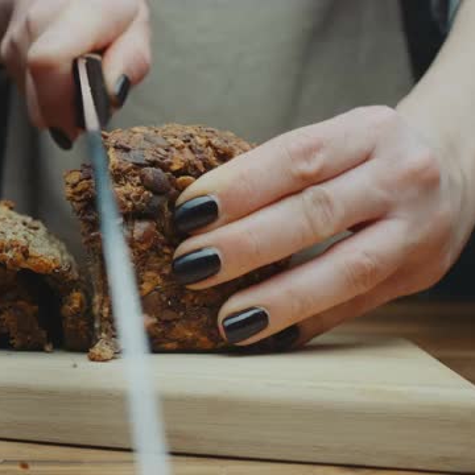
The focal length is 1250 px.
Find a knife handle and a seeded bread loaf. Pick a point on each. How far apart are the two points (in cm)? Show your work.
Knife handle: at (95, 89), depth ≈ 49.6 cm
Seeded bread loaf: at (155, 230), depth ≈ 46.1 cm
Offset across the image ≈ 6.0 cm
Depth offset = 49.6 − 46.1 = 3.5 cm
Total distance = √(offset across the image² + depth offset²) = √(6.0² + 3.5²) = 6.9 cm
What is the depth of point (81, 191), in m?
0.471
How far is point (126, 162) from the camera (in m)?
0.463
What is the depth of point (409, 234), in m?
0.474
